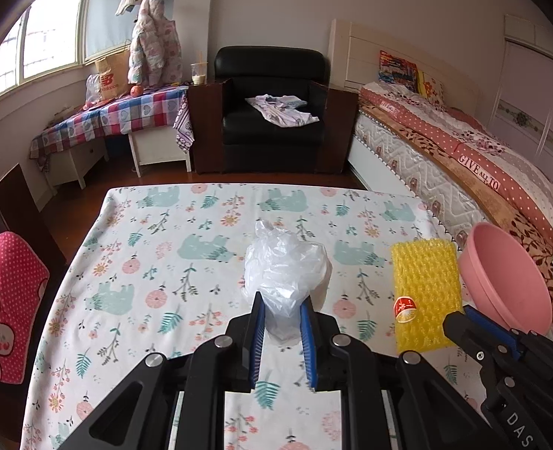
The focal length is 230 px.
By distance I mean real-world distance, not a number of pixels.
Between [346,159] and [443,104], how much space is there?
1229mm

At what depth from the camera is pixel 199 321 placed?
0.18 meters

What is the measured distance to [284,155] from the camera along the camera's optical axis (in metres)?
1.25

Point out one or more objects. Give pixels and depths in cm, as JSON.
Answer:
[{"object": "table", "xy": [144, 249], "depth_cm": 23.7}]

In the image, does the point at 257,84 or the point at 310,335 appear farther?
the point at 257,84

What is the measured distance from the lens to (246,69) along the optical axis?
132.9 centimetres

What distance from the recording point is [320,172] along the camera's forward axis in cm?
137.4

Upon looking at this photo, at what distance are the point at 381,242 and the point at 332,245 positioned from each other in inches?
2.70

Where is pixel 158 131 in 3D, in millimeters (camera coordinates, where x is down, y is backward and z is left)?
(-553, -1137, 689)

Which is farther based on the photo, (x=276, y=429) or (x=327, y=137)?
(x=327, y=137)

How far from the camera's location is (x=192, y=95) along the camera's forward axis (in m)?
0.99

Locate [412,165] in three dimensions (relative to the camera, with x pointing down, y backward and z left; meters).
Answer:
(-0.247, -0.778, -0.537)

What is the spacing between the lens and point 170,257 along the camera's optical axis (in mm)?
233

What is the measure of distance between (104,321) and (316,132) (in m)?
1.23

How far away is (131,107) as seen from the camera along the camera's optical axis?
3.158ft

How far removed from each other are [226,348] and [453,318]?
134mm

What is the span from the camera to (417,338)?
10.9 centimetres

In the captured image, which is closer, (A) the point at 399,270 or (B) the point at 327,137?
(A) the point at 399,270
